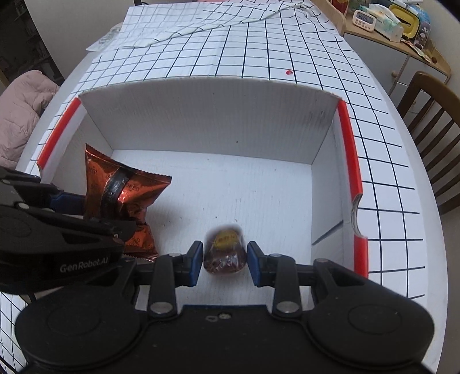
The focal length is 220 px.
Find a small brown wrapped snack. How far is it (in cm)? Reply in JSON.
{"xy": [224, 253], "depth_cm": 13.1}
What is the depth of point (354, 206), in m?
0.122
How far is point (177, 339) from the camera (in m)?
0.044
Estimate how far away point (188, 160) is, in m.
0.258
